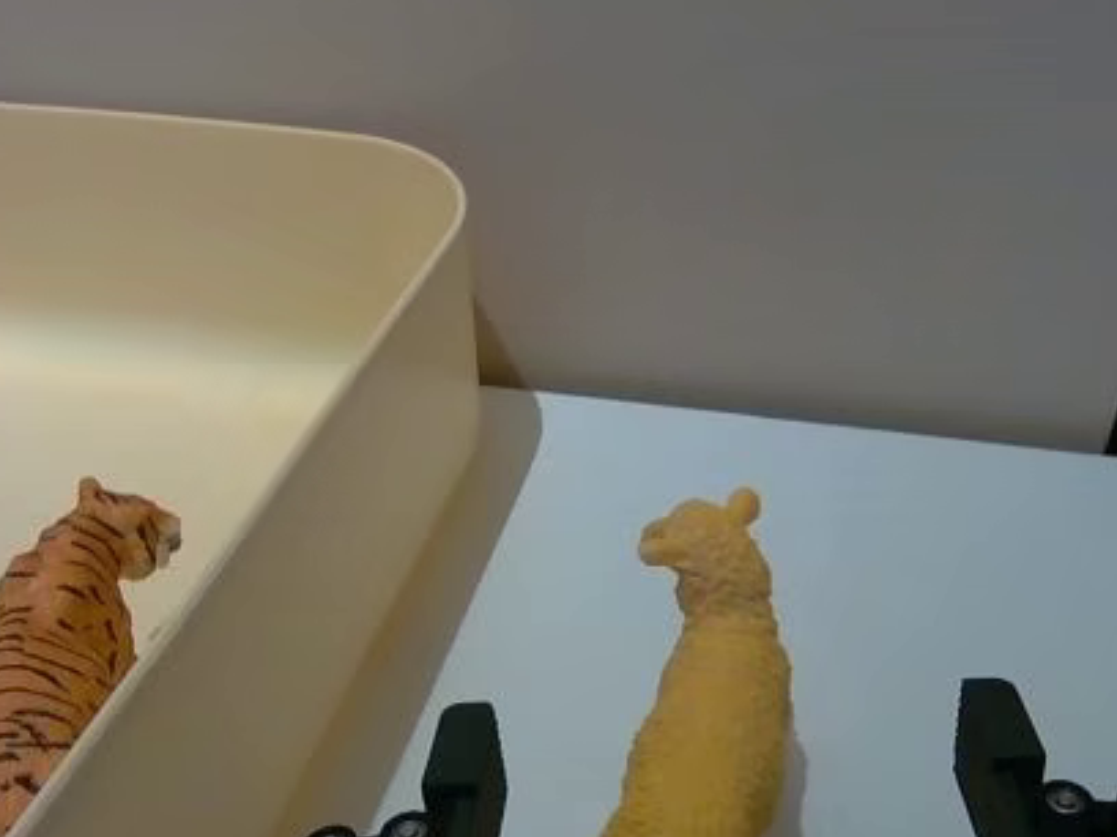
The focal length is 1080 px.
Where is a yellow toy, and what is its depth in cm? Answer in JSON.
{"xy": [694, 663], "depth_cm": 20.0}
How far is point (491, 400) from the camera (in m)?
0.34
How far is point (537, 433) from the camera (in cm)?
32.7
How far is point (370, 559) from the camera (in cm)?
24.3
